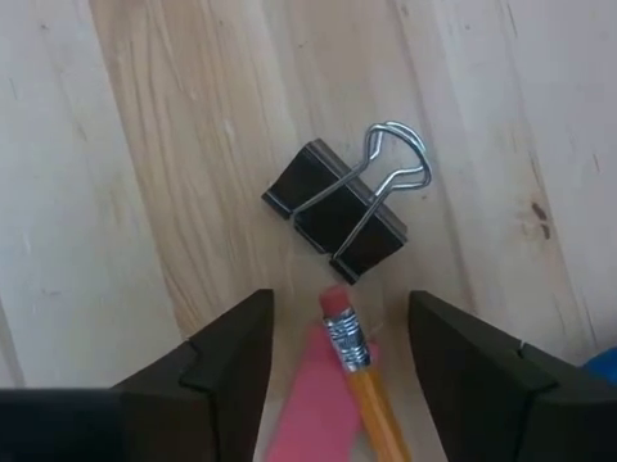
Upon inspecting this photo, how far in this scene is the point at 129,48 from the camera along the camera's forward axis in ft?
0.352

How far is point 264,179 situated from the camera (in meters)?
0.109

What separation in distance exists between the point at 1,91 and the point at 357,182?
9.5cm

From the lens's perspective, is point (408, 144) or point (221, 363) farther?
point (408, 144)

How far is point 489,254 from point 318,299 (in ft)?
0.156

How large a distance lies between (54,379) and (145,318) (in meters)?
0.029

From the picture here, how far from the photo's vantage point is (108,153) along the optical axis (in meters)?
0.108

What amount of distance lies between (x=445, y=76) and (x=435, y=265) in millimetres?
50

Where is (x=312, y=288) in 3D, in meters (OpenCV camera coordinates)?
(0.001, 0.015, 0.111)

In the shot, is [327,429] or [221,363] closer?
[221,363]

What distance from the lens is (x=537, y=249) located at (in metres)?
0.113

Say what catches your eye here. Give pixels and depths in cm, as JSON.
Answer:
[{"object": "black clip", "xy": [339, 212], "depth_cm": 10.0}, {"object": "pink eraser", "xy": [304, 398], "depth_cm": 10.8}]

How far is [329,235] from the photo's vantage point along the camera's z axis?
0.337 feet

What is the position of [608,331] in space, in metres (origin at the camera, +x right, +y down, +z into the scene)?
(0.082, 0.028, 0.114)

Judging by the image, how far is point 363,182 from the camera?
105 millimetres

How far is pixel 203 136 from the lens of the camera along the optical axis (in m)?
0.108

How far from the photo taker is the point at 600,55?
11.2cm

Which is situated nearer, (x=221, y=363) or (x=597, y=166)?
(x=221, y=363)
